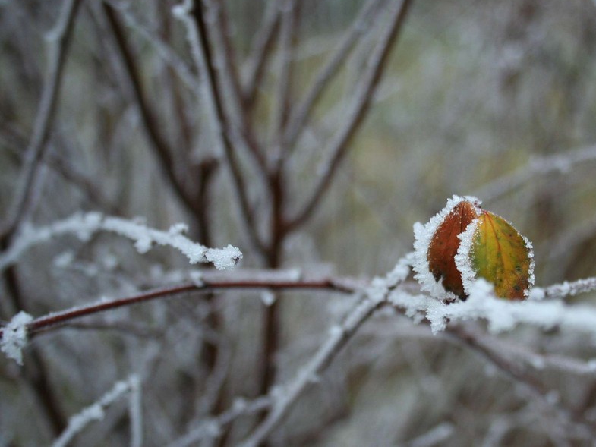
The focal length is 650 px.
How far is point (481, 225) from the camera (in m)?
0.166
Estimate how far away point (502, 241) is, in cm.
16.5
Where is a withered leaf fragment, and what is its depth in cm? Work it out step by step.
Pixel: (450, 247)
Opposite edges: (443, 287), (459, 203)
Size in the image = sqrt((459 - 443)**2 + (287 - 203)**2) = 86 px
True size ~ 2.3 cm
Distance from the camera = focal length * true size / size in the image = 650 * 2.3 / 86 = 17.4 cm
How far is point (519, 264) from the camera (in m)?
0.167
